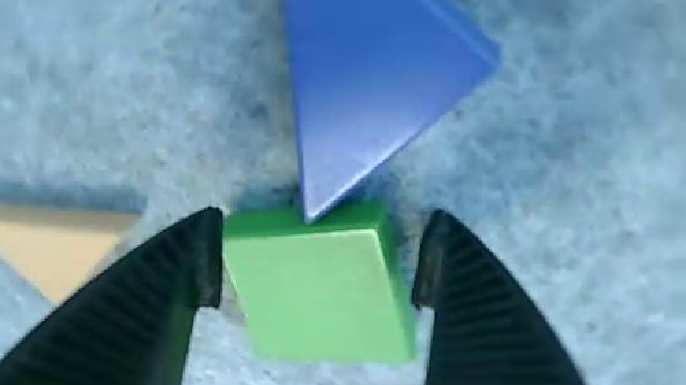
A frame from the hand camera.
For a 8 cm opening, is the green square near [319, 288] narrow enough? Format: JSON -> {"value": true}
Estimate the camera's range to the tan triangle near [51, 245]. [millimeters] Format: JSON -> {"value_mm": 144}
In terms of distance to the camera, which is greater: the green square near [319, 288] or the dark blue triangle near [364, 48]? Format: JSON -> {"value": "green square"}
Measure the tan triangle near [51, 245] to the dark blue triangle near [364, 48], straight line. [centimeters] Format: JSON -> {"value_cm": 8.9}
